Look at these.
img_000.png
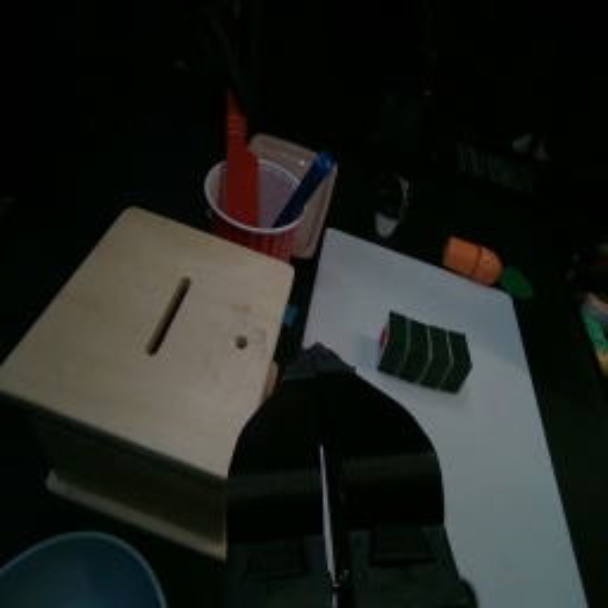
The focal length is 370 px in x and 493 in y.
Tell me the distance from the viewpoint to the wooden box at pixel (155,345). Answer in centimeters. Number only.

25.6

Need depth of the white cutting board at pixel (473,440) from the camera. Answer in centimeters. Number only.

37.6

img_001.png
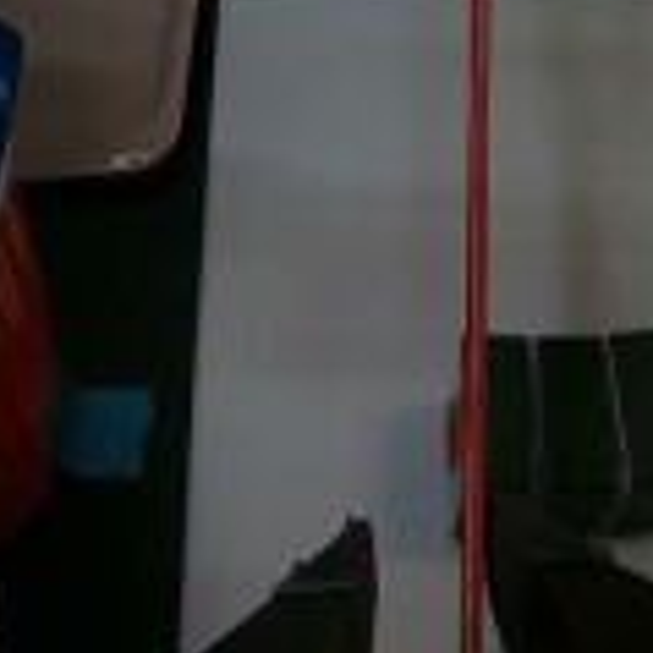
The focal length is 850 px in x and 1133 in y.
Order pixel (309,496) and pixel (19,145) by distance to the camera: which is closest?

pixel (309,496)

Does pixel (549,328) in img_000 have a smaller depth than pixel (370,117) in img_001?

No.

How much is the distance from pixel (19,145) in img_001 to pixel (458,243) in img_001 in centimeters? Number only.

16.4

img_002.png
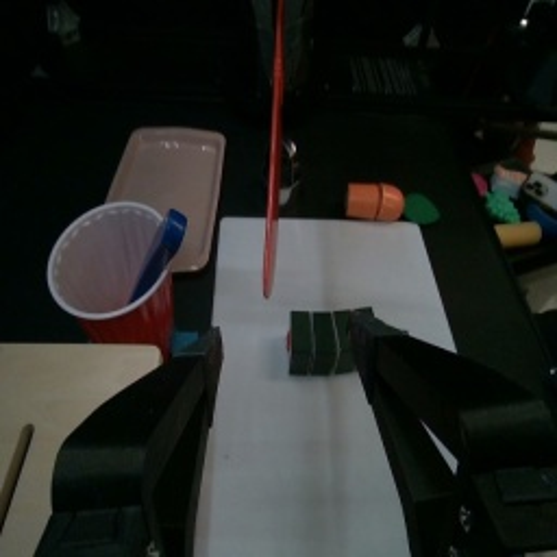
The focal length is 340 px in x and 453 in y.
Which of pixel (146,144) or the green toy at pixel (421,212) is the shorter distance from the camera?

green toy at pixel (421,212)

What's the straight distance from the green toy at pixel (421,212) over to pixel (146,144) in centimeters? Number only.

44.0

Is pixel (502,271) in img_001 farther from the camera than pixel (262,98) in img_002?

No.

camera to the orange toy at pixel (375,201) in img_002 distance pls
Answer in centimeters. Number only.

46.0

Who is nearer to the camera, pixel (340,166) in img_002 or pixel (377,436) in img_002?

pixel (377,436) in img_002

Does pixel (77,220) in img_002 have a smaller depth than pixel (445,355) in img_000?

Yes.

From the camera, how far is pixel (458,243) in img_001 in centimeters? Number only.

30.9

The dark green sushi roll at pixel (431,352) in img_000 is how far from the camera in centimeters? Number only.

37.8

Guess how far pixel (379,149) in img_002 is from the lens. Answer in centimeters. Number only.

57.1

